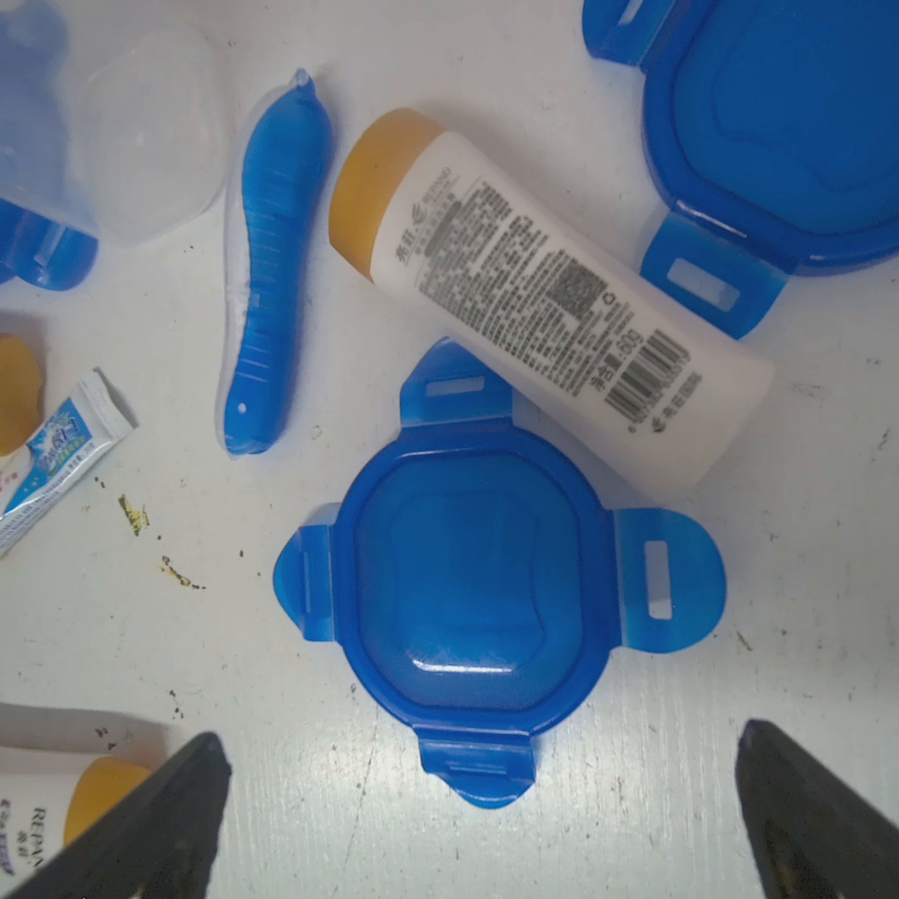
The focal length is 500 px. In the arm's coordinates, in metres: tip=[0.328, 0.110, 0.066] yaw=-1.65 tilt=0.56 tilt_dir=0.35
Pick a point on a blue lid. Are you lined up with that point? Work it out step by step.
Blue lid: at (471, 574)
Spot straight below the gripper: (494, 676)
Gap right in the picture ≈ -0.006 m
Gap up in the picture ≈ 0.026 m
Picture right, in the arm's axes = (cos(yaw), sin(yaw)) = (cos(-1.65), sin(-1.65)) = (-0.079, -0.997)
Picture up, in the arm's axes = (-sin(yaw), cos(yaw)) = (0.997, -0.079)
Move = gap right × picture right + gap up × picture up = -0.006 × (-0.079, -0.997) + 0.026 × (0.997, -0.079) = (0.026, 0.004) m
New position = tip + move = (0.328, 0.110) + (0.026, 0.004) = (0.354, 0.114) m
Distance to move = √(0.026² + 0.004²) = 0.026 m
Lined up (within 0.02 m)? 0.026 ≥ 0.02, so no
